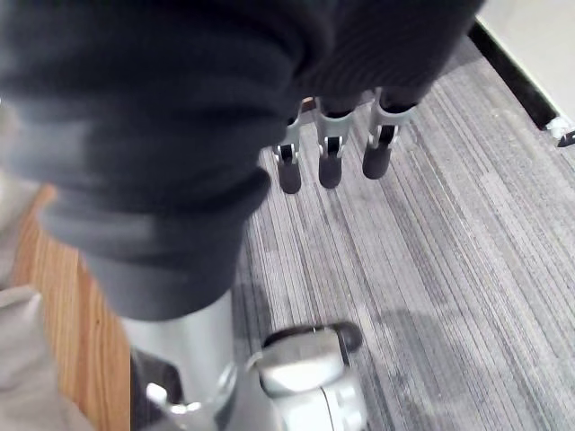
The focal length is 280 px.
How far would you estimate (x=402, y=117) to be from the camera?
0.442 feet

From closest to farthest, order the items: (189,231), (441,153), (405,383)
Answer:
1. (189,231)
2. (405,383)
3. (441,153)

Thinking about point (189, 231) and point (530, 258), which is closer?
point (189, 231)

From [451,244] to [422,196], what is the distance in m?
0.121

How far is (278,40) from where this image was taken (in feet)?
0.211

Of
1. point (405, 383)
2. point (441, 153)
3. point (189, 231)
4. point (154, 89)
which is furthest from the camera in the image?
point (441, 153)

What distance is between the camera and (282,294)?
591 mm

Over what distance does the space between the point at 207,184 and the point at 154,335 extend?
0.059 metres

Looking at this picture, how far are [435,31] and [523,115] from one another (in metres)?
0.797

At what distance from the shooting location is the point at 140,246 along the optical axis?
78 millimetres

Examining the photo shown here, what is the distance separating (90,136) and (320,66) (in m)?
0.059

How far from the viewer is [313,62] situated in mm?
73

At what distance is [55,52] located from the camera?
0.053m

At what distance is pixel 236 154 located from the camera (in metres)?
0.076

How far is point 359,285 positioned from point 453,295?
0.164 metres

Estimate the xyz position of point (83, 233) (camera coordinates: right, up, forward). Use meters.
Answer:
(-0.051, -0.001, 0.077)

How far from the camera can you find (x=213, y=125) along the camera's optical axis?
0.067 metres

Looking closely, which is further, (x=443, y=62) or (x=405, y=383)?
(x=405, y=383)

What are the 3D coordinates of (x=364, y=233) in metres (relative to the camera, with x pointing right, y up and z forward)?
(0.196, -0.008, 0.616)

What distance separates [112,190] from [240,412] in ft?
0.623

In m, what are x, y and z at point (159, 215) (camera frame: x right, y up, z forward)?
(-0.031, 0.004, 0.076)

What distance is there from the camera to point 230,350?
156 mm

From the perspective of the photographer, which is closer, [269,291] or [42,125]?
[42,125]
